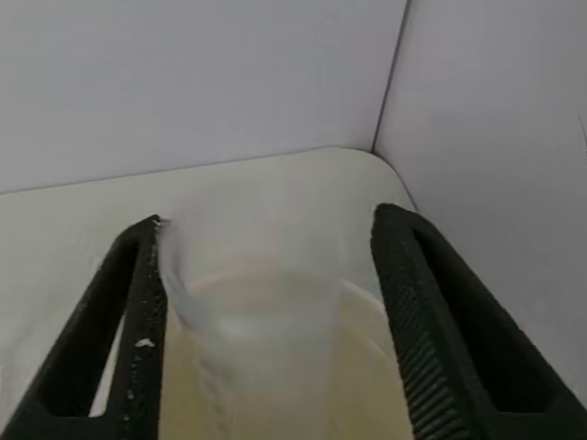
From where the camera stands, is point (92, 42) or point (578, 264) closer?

Looking at point (92, 42) and point (578, 264), what sits nearer the lens is point (578, 264).

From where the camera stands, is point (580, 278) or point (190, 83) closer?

Looking at point (580, 278) and point (190, 83), what sits nearer the lens is point (580, 278).

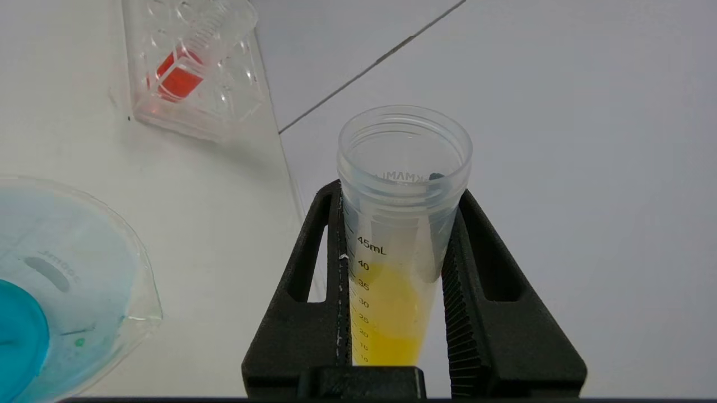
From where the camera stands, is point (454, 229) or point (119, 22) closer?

Looking at point (454, 229) and point (119, 22), what sits nearer the lens is point (454, 229).

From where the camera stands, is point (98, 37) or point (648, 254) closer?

Looking at point (98, 37) and point (648, 254), what sits nearer the lens is point (648, 254).

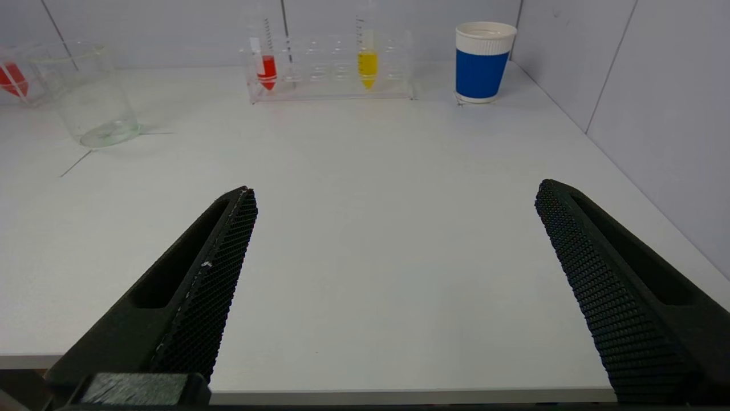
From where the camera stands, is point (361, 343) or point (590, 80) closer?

Looking at point (361, 343) and point (590, 80), what sits nearer the lens is point (361, 343).

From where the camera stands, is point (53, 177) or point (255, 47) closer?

Looking at point (53, 177) and point (255, 47), what sits nearer the lens is point (53, 177).

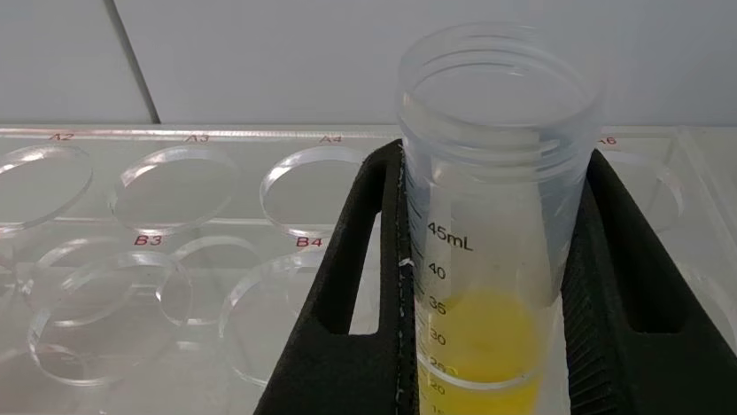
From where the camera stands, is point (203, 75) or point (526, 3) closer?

Looking at point (203, 75) and point (526, 3), what sits nearer the lens is point (526, 3).

